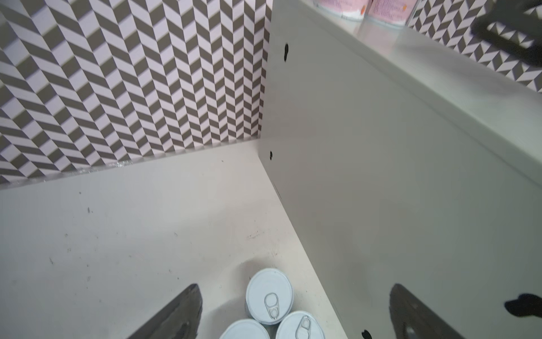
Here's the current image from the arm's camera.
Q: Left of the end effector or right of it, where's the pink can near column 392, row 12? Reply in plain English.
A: Relative to the gripper, the pink can near column 392, row 12 is on the right.
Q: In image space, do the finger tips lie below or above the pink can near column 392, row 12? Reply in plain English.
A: The finger tips appear below the pink can near column 392, row 12 in the photo.
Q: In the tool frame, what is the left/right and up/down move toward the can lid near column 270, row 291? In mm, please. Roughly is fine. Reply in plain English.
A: The sideways and vertical offset from the gripper's axis to the can lid near column 270, row 291 is 32 mm left and 188 mm down.
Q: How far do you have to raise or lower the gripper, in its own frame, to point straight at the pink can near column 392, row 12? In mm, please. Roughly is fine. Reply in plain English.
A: According to the wrist camera, the pink can near column 392, row 12 sits relative to the claw's center line at 174 mm up.
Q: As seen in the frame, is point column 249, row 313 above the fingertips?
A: No.
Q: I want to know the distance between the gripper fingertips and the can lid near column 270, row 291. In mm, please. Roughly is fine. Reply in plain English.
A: The can lid near column 270, row 291 sits 235 mm from the gripper's fingertips.
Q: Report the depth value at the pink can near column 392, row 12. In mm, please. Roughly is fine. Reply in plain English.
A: Relative to the camera, the pink can near column 392, row 12 sits at a depth of 270 mm.
